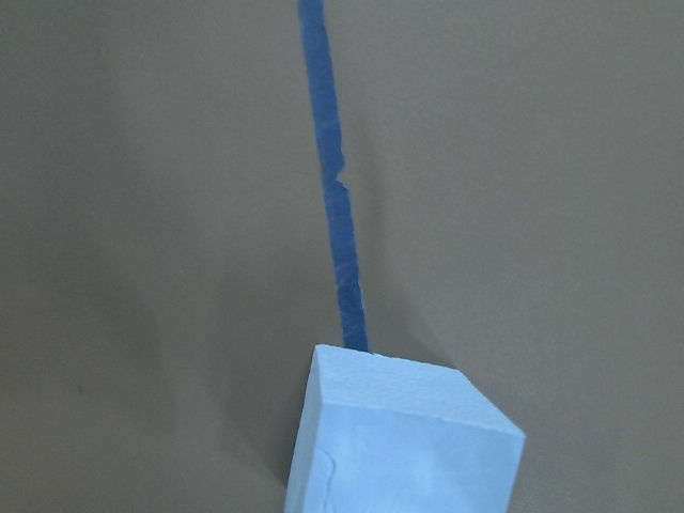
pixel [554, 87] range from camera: 7.7 inches
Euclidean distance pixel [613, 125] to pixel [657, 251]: 2.2 inches
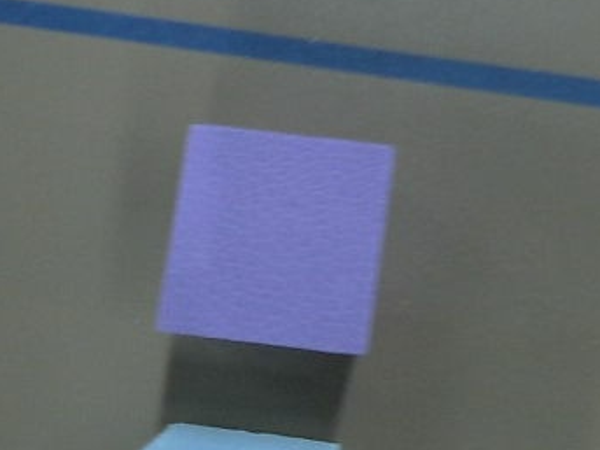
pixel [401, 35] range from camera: 11.8 inches
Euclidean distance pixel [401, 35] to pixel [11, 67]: 5.8 inches
